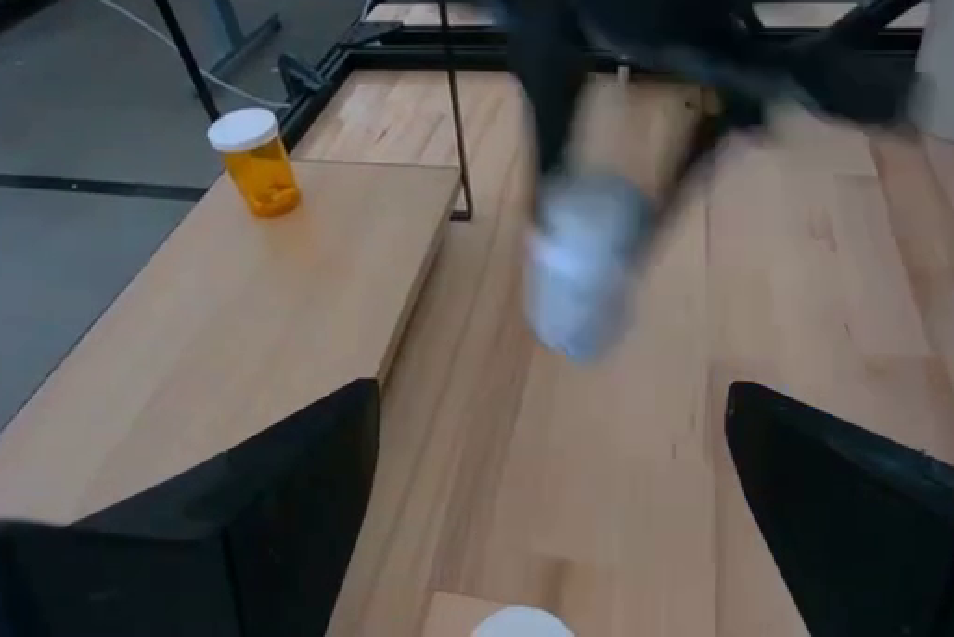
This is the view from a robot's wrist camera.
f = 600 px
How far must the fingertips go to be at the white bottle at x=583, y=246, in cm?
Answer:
14.5 centimeters
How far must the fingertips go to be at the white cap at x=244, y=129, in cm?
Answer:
37.1 centimeters
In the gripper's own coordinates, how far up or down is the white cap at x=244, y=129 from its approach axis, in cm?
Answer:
up: 3.2 centimeters
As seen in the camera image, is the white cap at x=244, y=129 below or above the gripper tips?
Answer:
above
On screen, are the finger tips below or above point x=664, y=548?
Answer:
above
